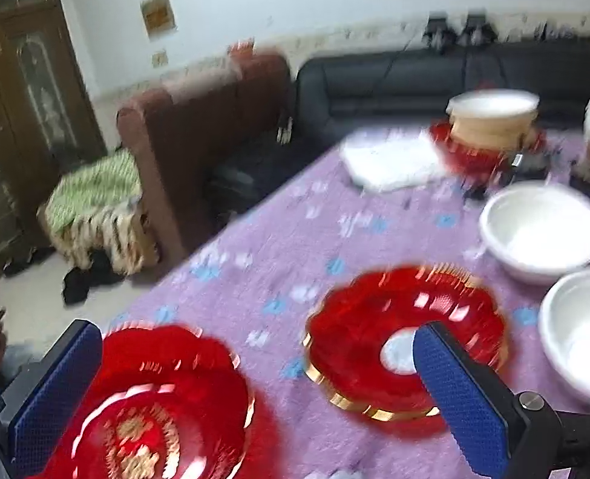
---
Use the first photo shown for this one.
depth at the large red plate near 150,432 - 252 mm
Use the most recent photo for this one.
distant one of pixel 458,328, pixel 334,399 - Pixel 458,328
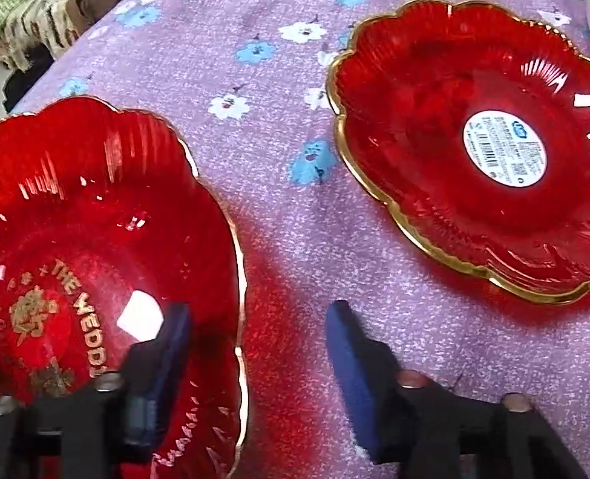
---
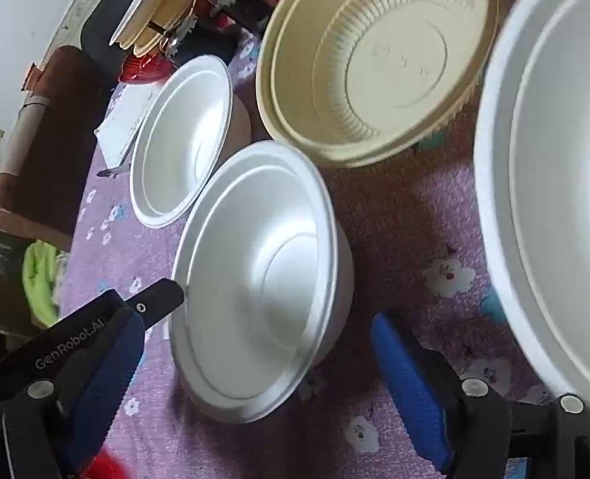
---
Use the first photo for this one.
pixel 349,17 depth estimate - 1597 mm
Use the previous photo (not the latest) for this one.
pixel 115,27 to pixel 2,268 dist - 186 mm
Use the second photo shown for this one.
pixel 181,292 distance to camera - 130 mm
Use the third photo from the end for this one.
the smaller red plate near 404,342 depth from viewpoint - 296 mm
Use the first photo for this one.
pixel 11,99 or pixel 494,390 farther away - Pixel 11,99
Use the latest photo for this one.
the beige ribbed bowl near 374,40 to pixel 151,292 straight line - 195 mm
